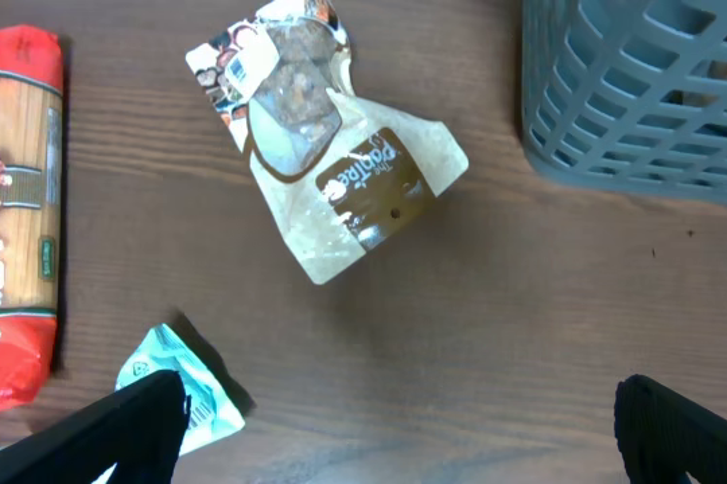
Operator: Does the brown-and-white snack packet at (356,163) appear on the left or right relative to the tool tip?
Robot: I'd say left.
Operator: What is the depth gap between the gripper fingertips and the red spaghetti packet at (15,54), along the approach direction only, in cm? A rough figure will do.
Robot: Around 29cm forward.
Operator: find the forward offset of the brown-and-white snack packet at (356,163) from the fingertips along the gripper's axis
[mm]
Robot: Approx. 236mm.
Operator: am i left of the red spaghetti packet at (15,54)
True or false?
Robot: False
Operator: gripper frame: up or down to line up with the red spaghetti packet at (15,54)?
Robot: Move the gripper up.
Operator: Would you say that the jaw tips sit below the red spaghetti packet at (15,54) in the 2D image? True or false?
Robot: True.
